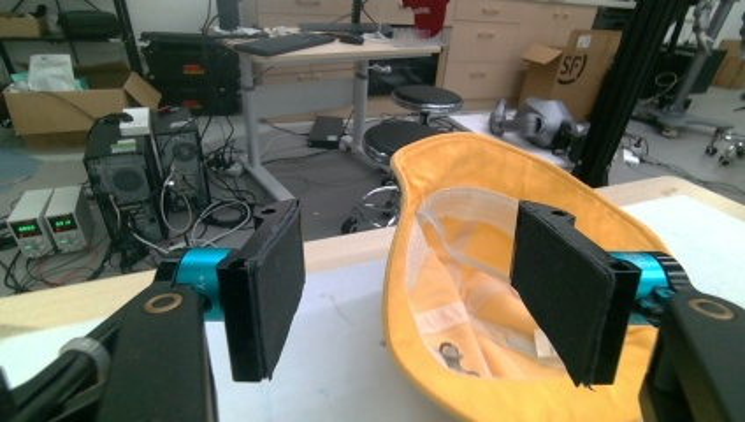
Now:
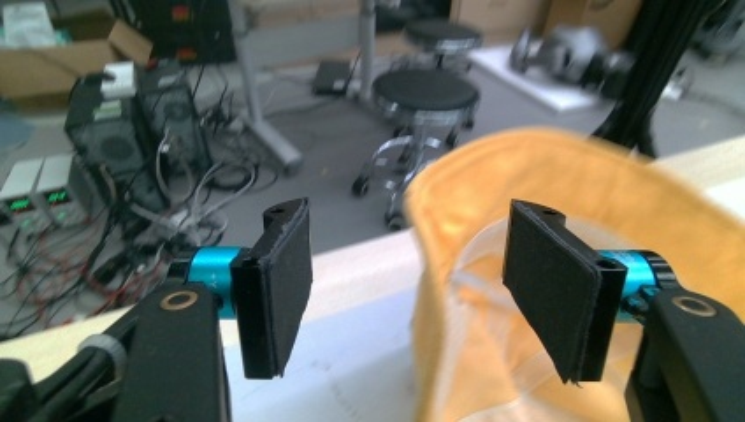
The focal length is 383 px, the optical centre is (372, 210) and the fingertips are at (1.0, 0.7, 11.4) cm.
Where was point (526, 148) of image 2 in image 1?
[466, 143]
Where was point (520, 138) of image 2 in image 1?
[465, 136]
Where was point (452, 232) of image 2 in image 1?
[418, 184]
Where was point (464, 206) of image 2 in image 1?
[426, 172]
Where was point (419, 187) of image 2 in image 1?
[398, 159]
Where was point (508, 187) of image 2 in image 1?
[454, 166]
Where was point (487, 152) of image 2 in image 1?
[441, 142]
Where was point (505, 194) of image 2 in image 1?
[452, 170]
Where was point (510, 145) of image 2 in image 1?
[457, 139]
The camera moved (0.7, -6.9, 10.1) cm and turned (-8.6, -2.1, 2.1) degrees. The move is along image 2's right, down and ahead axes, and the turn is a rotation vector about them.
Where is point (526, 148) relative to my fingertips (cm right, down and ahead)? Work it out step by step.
Same point in image 1: (466, 143)
Lens distortion: small
Corrected for the turn = (466, 143) rotated by (8.6, 2.1, -2.1) degrees = (481, 77)
Parallax in y = 77 − 148 = -71 px
Pixels from centre = 77 − 210 = -133 px
Depth = (focal length × move down − pixels from centre × move ahead) ÷ parallax = (383 × (-6.9) − (-133) × 10.1) ÷ (-71) = (-2642.7 − (-1343.3)) ÷ (-71) = -1299.4 ÷ (-71) = 18.3 cm
Right of the camera = (x − centre x) × depth ÷ focal length = (526 − 372) × 18.3 ÷ 383 = 7.4 cm
Down from the camera = (y − centre y) × depth ÷ focal length = (148 − 210) × 18.3 ÷ 383 = -3.0 cm
From the fingertips = (right, down, depth) − fingertips = (7.4, -3.0, 18.3) − (1.0, 0.7, 11.4) = (6.4, -3.7, 6.9) cm
Between the fingers? no
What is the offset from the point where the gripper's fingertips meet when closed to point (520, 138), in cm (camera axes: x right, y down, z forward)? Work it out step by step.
Same point in image 1: (465, 136)
Lens distortion: small
Corrected for the turn = (465, 136) rotated by (8.6, 2.1, -2.1) degrees = (480, 69)
Parallax in y = 69 − 138 = -69 px
Pixels from centre = 69 − 210 = -141 px
Depth = (focal length × move down − pixels from centre × move ahead) ÷ parallax = (383 × (-6.9) − (-141) × 10.1) ÷ (-69) = (-2642.7 − (-1424.1)) ÷ (-69) = -1218.6 ÷ (-69) = 17.7 cm
Right of the camera = (x − centre x) × depth ÷ focal length = (520 − 372) × 17.7 ÷ 383 = 6.8 cm
Down from the camera = (y − centre y) × depth ÷ focal length = (138 − 210) × 17.7 ÷ 383 = -3.3 cm
From the fingertips = (right, down, depth) − fingertips = (6.8, -3.3, 17.7) − (1.0, 0.7, 11.4) = (5.8, -4.0, 6.3) cm
Between the fingers? no
